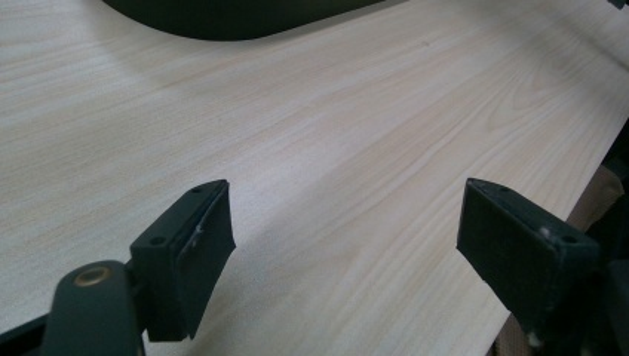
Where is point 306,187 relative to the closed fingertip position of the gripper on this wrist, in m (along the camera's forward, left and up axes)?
(0.044, 0.014, 0.003)

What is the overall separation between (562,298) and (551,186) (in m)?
0.176

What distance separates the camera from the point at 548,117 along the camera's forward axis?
0.805ft

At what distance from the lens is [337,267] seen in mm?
142

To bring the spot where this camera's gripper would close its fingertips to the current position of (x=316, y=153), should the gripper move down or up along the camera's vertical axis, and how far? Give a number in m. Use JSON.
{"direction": "up", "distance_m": 0.020}

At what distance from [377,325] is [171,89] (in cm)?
14.8

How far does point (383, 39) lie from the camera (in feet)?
0.765

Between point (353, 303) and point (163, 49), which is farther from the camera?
point (163, 49)

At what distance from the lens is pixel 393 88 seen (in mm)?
210

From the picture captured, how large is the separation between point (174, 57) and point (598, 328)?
0.638ft

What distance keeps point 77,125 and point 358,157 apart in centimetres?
13.2

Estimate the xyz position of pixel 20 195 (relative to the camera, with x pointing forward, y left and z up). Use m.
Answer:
(0.121, 0.112, -0.006)

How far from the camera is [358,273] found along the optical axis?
144 mm

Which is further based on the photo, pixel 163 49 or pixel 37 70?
pixel 163 49

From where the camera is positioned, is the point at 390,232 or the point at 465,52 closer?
the point at 390,232

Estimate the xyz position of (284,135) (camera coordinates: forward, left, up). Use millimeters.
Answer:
(168, 16, 22)

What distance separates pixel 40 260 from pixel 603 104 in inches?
15.73

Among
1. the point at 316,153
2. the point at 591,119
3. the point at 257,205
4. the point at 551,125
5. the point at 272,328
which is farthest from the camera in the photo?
the point at 591,119

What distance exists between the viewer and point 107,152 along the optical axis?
0.138m

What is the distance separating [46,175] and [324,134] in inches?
4.88

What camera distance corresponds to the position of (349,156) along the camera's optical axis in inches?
6.84

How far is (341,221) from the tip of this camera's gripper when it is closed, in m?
0.043

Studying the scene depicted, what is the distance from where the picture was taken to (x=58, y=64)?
0.150 m

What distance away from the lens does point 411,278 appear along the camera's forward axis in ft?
0.491

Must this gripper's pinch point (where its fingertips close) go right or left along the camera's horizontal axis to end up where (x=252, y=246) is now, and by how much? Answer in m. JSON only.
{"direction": "left", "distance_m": 0.036}

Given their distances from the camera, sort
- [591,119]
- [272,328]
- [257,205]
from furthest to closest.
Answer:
[591,119] > [257,205] > [272,328]

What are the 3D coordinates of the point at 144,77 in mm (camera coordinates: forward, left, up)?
(161, 85, 50)
